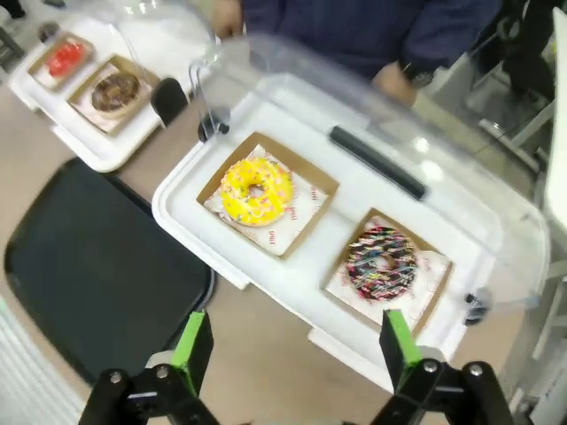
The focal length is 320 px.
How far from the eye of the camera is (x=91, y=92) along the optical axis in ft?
1.57

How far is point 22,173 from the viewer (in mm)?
444

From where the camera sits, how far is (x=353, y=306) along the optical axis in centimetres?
39.1

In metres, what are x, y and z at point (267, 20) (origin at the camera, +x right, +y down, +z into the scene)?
(-0.027, -0.339, 0.472)

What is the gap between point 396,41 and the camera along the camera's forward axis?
445 mm

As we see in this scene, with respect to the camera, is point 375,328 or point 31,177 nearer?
point 375,328

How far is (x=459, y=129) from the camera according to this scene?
154.4 centimetres

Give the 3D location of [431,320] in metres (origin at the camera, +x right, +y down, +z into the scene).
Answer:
(0.201, 0.137, 0.386)

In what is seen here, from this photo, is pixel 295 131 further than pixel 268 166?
Yes

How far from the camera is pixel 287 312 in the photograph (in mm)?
398

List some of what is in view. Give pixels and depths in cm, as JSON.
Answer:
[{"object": "black tray", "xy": [98, 266], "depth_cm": 40.7}]

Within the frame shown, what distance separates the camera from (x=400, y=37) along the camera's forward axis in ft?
1.43

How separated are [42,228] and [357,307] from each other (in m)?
0.50

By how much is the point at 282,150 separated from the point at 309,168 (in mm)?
45

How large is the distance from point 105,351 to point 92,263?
0.424ft

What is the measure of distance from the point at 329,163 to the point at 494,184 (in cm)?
24.4

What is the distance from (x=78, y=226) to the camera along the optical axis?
42.3 centimetres

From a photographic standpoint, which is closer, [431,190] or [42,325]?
[431,190]
